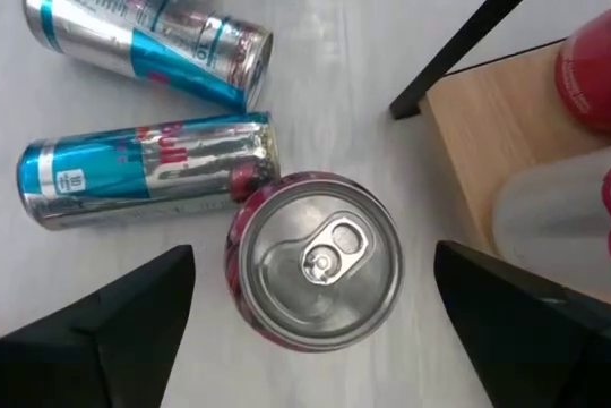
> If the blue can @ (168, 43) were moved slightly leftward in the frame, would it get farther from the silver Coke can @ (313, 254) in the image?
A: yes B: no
A: yes
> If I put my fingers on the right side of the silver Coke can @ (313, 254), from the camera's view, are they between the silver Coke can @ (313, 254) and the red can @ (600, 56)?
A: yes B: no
A: yes
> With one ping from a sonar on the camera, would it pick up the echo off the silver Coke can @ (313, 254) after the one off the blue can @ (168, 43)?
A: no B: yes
A: no
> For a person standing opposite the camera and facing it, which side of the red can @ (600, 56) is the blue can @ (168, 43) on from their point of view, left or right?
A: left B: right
B: right
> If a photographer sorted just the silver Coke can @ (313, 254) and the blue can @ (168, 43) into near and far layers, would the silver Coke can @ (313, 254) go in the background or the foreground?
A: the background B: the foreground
B: the foreground
